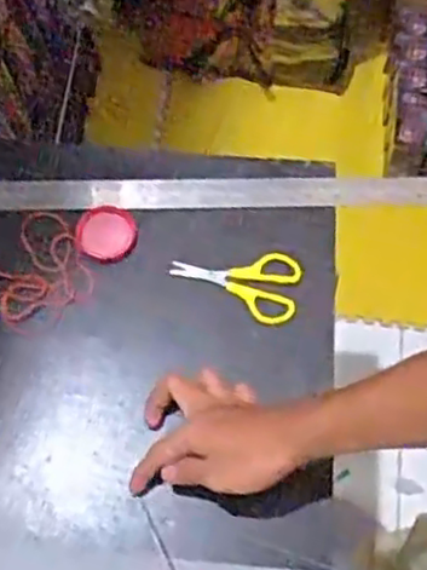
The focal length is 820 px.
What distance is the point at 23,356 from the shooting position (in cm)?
72.5

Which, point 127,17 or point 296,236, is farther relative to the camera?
point 127,17

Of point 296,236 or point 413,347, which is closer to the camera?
point 296,236

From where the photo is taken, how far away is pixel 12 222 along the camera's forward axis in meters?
0.756

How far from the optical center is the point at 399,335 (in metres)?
1.477

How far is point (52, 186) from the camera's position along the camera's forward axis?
2.534 feet

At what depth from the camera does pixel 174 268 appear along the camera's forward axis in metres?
0.743

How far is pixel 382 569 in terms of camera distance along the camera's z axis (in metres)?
1.254

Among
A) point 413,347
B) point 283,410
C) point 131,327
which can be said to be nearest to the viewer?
point 283,410

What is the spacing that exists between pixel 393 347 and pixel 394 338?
1.8 centimetres

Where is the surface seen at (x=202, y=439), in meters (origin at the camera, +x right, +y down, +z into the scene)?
(-0.008, 0.115, 0.620)

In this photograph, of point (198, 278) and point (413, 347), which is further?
point (413, 347)

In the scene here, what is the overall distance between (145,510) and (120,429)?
71 mm

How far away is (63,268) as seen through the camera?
2.435 ft

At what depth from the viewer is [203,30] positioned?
4.903ft

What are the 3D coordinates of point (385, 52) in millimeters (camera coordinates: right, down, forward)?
(331, -448, 1569)

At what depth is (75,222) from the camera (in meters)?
0.757

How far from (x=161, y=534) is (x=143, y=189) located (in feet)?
1.010

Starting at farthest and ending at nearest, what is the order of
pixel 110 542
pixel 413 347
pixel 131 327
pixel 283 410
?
pixel 413 347 → pixel 131 327 → pixel 110 542 → pixel 283 410

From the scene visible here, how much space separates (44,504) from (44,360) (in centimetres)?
12.3

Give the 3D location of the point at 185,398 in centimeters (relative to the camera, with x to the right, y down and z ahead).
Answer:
(-2.2, 9.0, 65.9)

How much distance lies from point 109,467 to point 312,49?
103.0 centimetres

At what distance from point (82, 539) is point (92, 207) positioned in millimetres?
292
